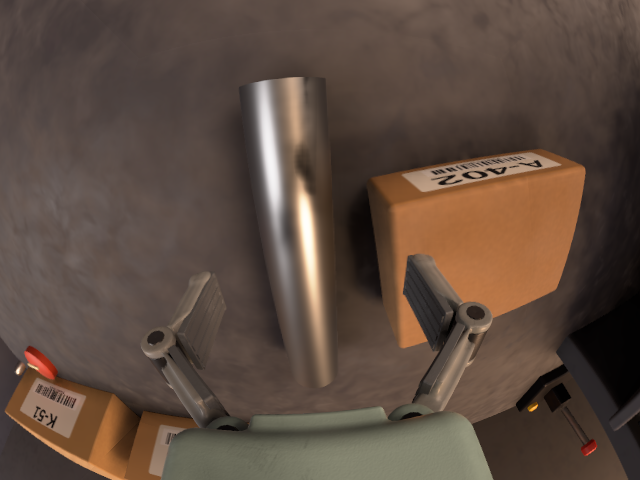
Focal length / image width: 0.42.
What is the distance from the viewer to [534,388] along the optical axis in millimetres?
450

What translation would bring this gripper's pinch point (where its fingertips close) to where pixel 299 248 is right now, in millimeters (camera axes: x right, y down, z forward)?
(-8, -17, 25)

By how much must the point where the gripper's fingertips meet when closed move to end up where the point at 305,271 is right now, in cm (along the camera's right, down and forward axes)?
(-0.5, -0.2, 3.4)

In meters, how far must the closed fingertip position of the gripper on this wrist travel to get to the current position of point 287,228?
0.037

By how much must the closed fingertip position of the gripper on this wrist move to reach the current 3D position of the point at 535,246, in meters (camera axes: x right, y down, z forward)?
(0.171, -0.017, 0.027)

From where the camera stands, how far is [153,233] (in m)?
0.201

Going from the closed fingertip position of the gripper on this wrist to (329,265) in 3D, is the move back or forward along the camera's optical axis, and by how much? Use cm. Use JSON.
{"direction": "forward", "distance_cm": 4.4}

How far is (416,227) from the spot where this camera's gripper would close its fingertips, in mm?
67

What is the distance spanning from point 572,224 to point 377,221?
6.90 inches

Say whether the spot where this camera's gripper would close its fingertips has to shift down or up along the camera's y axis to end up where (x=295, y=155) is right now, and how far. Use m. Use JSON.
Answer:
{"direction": "up", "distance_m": 0.065}

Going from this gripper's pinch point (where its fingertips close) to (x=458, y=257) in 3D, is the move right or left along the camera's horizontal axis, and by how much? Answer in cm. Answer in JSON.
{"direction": "right", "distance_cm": 9.4}

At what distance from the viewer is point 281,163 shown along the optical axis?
0.440ft

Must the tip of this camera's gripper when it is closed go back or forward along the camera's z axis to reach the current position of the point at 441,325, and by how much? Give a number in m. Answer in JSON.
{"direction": "back", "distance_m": 0.040}

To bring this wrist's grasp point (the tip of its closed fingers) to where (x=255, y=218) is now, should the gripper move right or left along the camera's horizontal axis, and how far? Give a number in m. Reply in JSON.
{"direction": "left", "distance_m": 0.046}

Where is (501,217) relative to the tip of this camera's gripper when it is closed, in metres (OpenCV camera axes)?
(0.122, -0.036, 0.012)

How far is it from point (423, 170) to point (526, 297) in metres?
0.153

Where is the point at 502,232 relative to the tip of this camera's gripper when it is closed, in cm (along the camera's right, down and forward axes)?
(12.7, -2.7, 1.8)

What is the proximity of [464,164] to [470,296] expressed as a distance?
99mm

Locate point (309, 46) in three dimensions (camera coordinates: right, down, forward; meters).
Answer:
(-0.007, -0.126, 0.144)

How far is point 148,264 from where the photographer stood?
0.707ft
